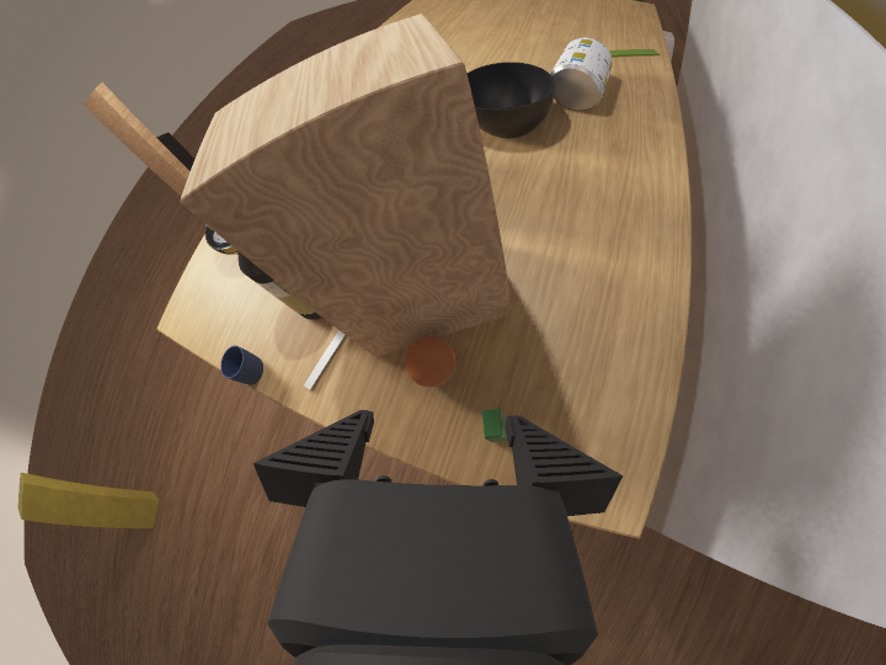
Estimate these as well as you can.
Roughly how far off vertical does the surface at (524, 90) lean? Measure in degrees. 27
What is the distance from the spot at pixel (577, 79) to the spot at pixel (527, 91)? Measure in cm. 7.6
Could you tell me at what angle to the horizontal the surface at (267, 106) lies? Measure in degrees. 0
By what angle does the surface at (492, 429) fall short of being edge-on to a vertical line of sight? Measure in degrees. 89
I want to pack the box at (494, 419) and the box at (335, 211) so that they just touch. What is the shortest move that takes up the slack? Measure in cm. 8.5
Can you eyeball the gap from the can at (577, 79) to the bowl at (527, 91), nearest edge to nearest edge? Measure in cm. 0.8
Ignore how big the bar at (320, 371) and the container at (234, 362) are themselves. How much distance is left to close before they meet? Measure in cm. 6.5
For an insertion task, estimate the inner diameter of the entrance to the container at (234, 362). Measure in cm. 3.4
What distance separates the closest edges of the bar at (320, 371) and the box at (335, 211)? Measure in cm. 2.2
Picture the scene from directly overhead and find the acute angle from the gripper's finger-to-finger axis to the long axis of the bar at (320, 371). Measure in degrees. 59
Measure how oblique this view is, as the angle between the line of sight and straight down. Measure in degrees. 25
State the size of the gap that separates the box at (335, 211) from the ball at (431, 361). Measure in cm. 0.7
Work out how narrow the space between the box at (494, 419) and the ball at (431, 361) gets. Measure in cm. 4.5
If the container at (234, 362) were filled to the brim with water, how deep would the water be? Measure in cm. 3.2
